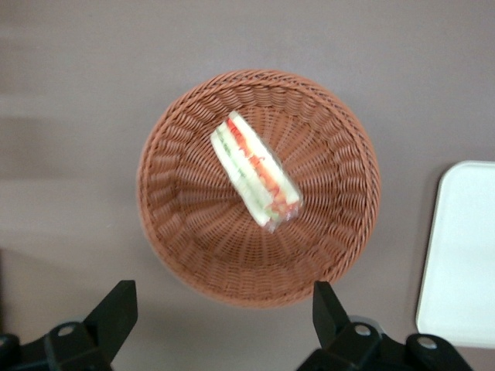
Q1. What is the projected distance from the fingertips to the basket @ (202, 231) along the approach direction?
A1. Roughly 24.5 centimeters ahead of the tips.

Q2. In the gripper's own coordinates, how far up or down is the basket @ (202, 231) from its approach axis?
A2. Move the gripper 4.6 centimeters down.

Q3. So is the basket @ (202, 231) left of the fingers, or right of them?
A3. Left, that's it.

